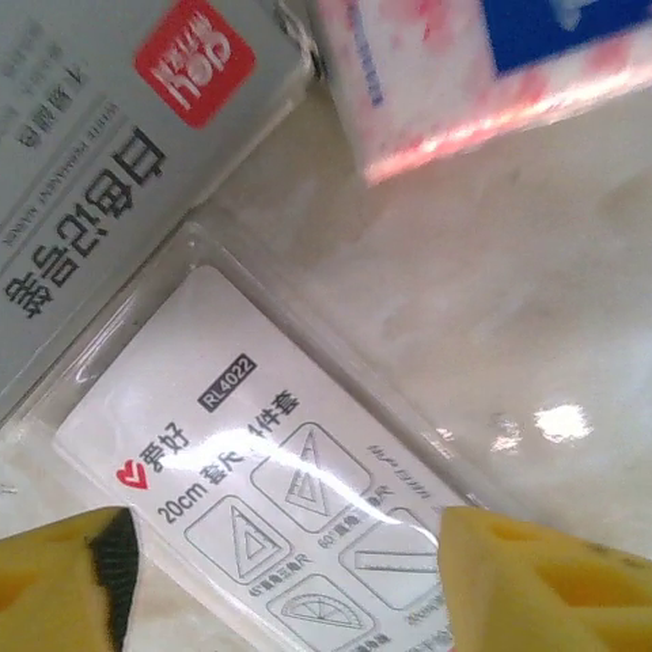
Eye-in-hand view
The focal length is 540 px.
### Which is closer to the gripper's fingertips, the ruler-set pack seen at (257,448) or the grey pen box seen at (27,204)?
The ruler-set pack.

### is the robot's hand on the left or right of the pink tissue pack seen at (503,68) in this shot?
Left.

### Is the pink tissue pack seen at (503,68) supposed to come closer to the camera or go farther from the camera to get to the ruler-set pack seen at (257,448)?
Farther.

### To get the pink tissue pack seen at (503,68) to the grey pen box seen at (27,204), which way does it have to go in the frame: down or up?
Down.

